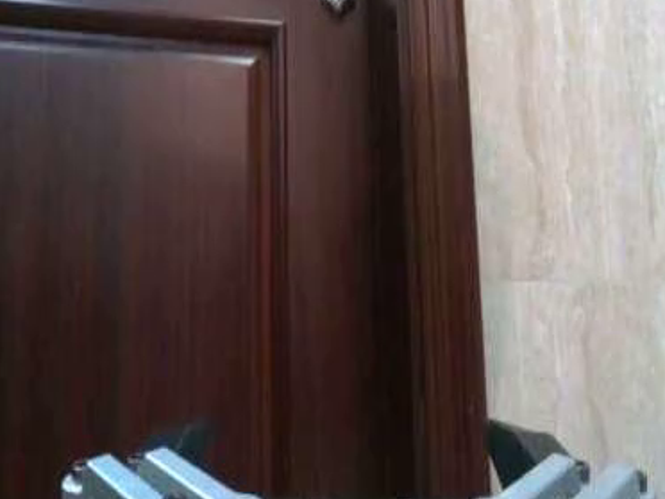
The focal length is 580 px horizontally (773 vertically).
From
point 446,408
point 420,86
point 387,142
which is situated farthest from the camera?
point 387,142

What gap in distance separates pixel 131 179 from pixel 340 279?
0.897ft

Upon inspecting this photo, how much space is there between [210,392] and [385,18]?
0.42 metres

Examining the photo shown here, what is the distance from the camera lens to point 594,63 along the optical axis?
750mm

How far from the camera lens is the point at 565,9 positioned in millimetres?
752

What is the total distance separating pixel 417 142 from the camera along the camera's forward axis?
67.0cm

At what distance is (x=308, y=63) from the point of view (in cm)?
77.4

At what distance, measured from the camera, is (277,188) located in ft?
2.44

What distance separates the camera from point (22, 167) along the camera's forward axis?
0.68m

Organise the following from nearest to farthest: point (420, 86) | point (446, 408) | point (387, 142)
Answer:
point (446, 408), point (420, 86), point (387, 142)

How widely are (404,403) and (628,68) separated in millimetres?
439

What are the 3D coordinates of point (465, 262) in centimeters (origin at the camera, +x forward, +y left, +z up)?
(64.9, -14.6, -1.0)

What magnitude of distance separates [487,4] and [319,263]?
32.0 centimetres

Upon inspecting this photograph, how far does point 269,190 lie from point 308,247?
0.07m

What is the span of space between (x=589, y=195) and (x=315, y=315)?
35.4 centimetres

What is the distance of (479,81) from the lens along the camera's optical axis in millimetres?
709

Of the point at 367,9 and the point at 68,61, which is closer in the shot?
the point at 68,61

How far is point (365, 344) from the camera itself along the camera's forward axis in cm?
73.9

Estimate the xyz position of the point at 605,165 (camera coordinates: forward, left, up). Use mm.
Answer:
(734, -339, 79)

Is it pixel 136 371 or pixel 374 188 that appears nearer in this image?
pixel 136 371

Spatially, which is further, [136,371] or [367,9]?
[367,9]

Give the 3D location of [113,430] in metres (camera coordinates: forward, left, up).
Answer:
(0.667, 0.252, -0.156)

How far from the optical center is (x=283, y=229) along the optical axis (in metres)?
0.74
